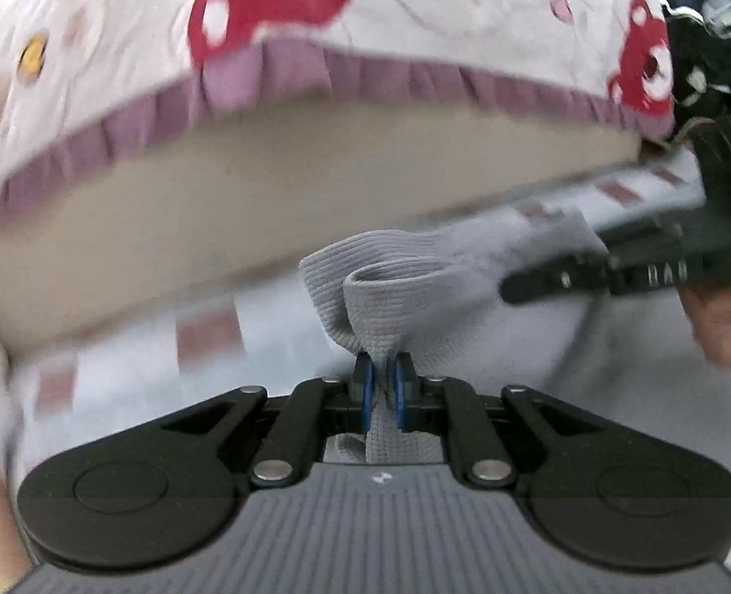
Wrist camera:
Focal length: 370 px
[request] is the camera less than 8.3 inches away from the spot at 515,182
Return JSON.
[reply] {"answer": false}
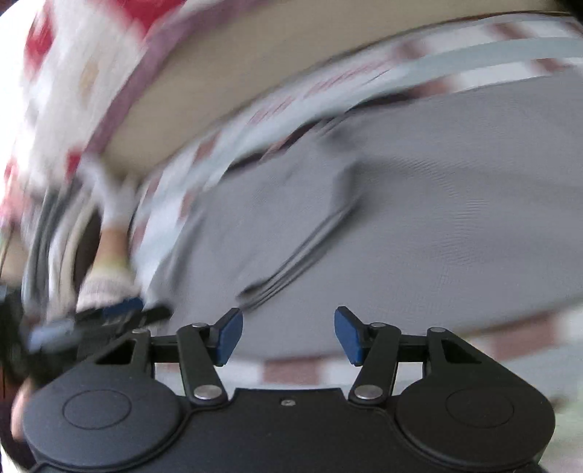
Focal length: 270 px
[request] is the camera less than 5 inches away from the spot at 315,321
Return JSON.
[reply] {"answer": false}
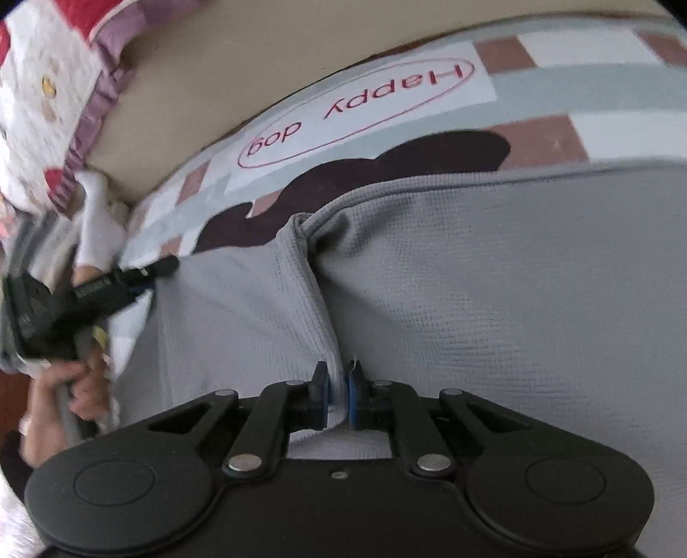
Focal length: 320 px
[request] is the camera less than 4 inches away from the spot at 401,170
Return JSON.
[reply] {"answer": false}
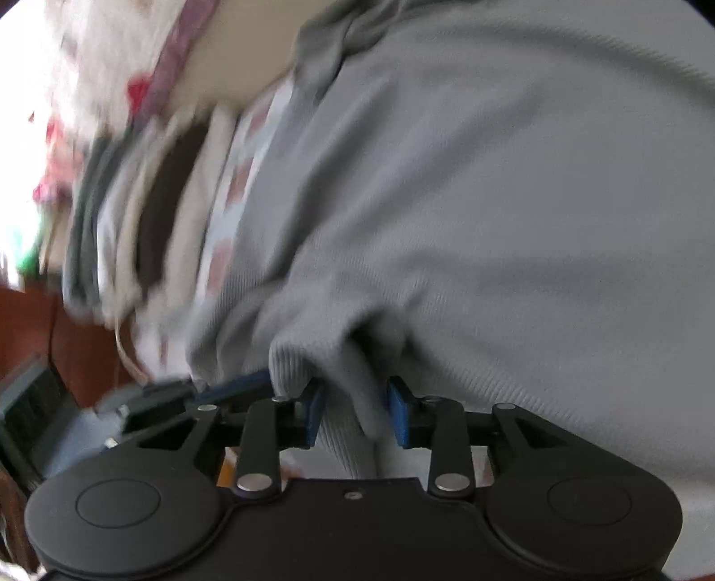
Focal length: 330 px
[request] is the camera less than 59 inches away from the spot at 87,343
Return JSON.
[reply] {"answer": true}
